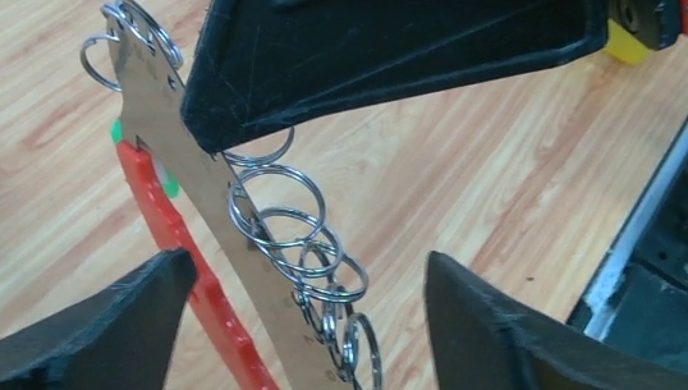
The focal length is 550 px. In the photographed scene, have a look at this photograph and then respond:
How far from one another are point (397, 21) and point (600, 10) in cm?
3.2

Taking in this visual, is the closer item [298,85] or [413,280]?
[298,85]

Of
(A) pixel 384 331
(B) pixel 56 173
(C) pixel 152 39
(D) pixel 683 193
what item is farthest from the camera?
(D) pixel 683 193

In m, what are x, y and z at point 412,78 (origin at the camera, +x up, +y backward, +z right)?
(0.022, -0.104, 0.013)

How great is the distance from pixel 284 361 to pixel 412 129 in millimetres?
302

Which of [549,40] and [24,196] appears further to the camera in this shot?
[24,196]

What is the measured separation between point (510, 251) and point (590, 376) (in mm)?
322

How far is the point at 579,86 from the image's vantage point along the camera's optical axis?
47.8 centimetres

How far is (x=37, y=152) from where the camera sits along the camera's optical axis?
1.237ft

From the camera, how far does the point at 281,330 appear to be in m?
0.14

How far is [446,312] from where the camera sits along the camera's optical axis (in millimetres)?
127

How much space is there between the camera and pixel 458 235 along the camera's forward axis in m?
0.39

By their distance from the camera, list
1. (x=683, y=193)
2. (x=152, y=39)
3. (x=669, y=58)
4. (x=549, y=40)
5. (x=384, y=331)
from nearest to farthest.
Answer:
(x=549, y=40) → (x=152, y=39) → (x=384, y=331) → (x=683, y=193) → (x=669, y=58)

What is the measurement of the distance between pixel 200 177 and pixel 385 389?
0.23m

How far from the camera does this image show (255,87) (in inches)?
4.23

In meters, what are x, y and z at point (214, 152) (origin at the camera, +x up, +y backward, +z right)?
(0.009, -0.118, -0.028)

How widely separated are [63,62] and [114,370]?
40.0cm

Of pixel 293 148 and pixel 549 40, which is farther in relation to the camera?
pixel 293 148

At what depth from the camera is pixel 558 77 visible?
0.48 m

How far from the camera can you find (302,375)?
149mm

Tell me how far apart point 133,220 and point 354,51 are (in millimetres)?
298

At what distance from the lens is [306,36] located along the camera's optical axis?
10.1 cm

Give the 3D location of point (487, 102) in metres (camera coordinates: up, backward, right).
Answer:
(0.074, -0.455, 0.115)
